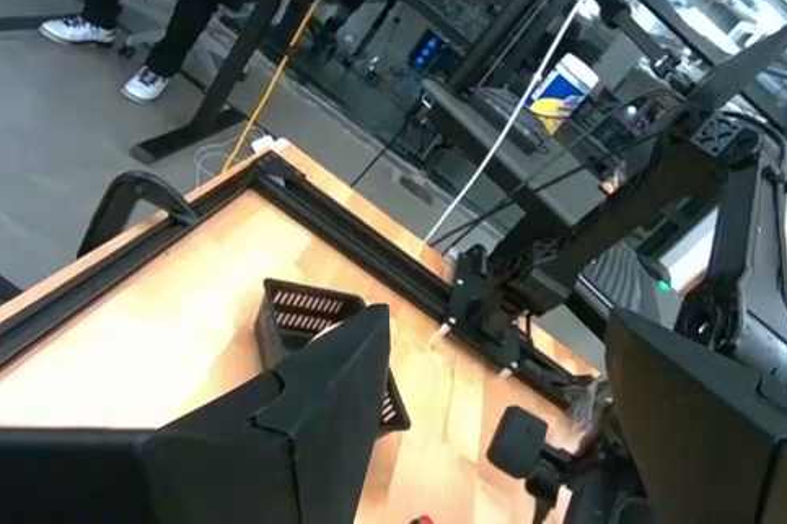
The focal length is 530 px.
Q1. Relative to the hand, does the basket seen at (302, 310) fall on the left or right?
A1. left

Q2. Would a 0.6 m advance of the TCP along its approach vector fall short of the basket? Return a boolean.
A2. false

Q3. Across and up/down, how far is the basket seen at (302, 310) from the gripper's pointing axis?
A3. left: 0.155 m / down: 0.193 m

